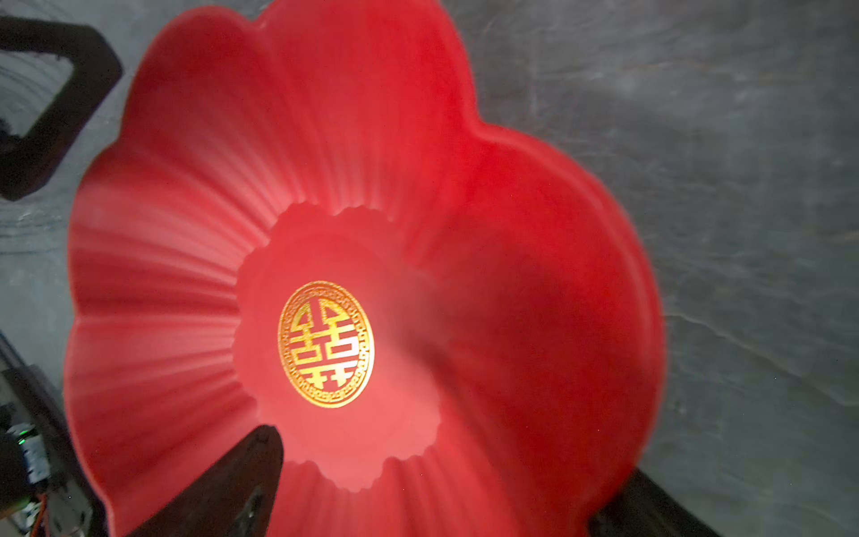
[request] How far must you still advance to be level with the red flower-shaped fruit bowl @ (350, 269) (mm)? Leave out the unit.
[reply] 68
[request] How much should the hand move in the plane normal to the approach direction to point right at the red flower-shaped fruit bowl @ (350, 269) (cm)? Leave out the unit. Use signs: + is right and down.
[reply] [-3.2, -2.1]
